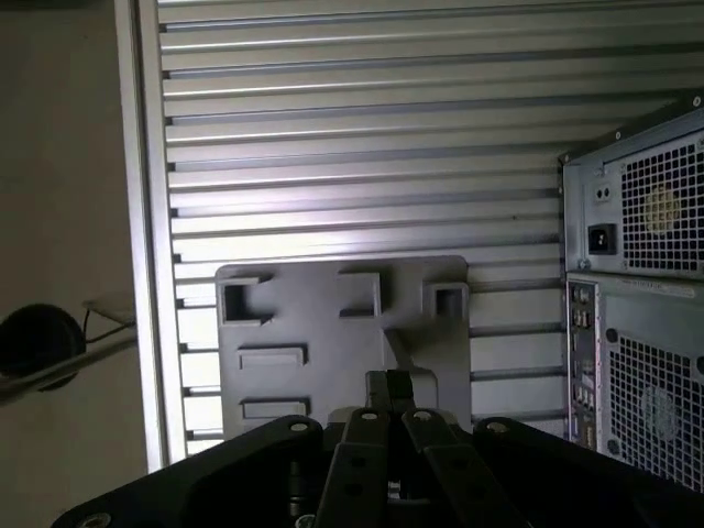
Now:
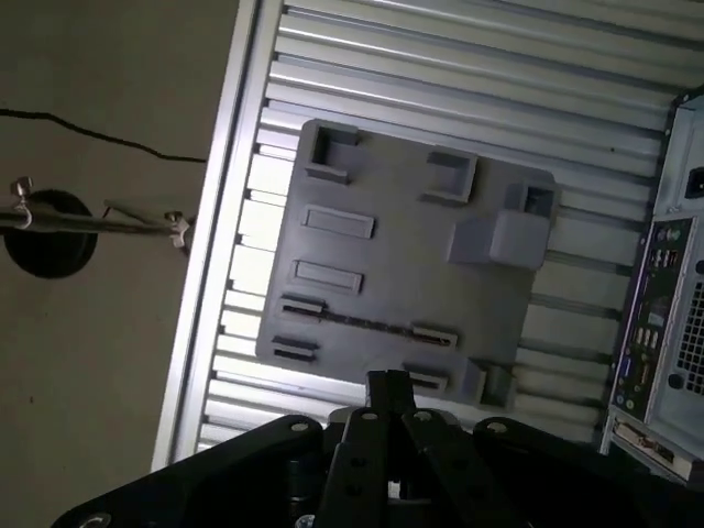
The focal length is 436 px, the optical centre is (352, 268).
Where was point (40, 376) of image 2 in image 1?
[67, 484]
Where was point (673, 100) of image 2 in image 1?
[559, 159]
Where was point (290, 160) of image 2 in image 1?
[213, 306]
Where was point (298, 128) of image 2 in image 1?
[212, 275]
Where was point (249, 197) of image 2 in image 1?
[184, 351]
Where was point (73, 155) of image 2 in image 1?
[41, 267]
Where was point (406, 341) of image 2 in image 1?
hidden
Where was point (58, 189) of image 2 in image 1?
[36, 303]
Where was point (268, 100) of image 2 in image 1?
[178, 256]
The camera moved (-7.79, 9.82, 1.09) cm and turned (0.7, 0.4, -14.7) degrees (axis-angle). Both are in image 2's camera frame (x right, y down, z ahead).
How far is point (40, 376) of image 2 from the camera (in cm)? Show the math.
In image 1: (67, 484)
Lens distortion: small
Corrected for the turn = (67, 484) rotated by (-0.7, -0.4, 14.7) degrees = (14, 411)
Shift in y = 411 - 376 = 35 px
Pixels from centre = 411 - 268 = 143 px
Depth = (focal length * move down - pixels from centre * move ahead) / shift = (436 * 9.82 - 143 * 1.09) / 35 = (4281.52 - 155.87) / 35 = 4125.65 / 35 = 117.9 cm
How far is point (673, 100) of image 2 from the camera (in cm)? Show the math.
In image 1: (559, 159)
Lens distortion: small
Corrected for the turn = (559, 159) rotated by (-0.7, -0.4, 14.7) degrees = (575, 220)
Shift in y = 220 - 100 = 120 px
Pixels from centre = 220 - 268 = -48 px
Depth = (focal length * move down - pixels from centre * move ahead) / shift = (436 * 9.82 - (-48) * 1.09) / 120 = (4281.52 - (-52.32)) / 120 = 4333.84 / 120 = 36.1 cm
